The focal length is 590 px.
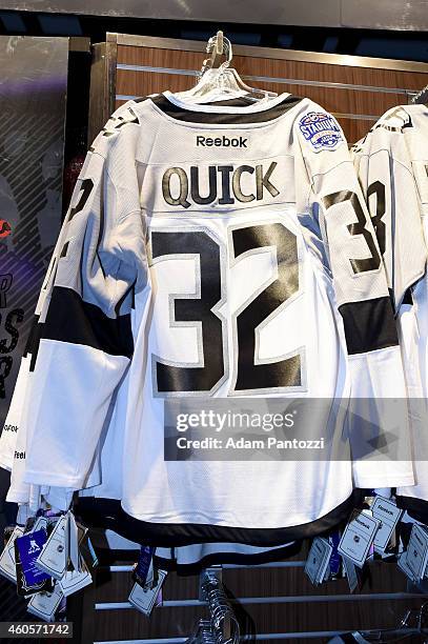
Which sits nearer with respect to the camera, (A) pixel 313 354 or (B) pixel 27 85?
(A) pixel 313 354

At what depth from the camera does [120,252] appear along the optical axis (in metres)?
1.16

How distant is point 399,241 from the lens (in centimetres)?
122

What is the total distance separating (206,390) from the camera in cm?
117

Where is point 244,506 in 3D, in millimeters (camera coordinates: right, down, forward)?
(58, 350, 1127)

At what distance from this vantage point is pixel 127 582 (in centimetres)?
164

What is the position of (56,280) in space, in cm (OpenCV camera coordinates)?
(-30, -8, 114)

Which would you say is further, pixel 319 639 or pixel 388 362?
pixel 319 639

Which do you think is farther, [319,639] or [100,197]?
[319,639]

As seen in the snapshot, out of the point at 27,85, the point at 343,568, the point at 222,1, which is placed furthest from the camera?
the point at 222,1

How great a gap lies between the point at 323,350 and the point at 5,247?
0.90 meters

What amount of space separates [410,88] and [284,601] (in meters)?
1.53

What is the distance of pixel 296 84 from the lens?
5.63ft

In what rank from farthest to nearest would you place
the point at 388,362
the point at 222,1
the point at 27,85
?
the point at 222,1 → the point at 27,85 → the point at 388,362

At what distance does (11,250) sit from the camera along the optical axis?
1578 millimetres

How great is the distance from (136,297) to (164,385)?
0.19 m

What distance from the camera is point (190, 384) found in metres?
1.18

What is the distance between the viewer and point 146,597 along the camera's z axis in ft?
4.62

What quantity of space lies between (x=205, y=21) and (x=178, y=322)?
1.40 meters

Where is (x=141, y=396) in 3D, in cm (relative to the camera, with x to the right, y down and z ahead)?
(-14, 15, 117)

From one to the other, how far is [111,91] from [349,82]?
2.28 ft

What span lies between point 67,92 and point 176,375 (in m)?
1.02

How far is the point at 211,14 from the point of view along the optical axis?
82.9 inches
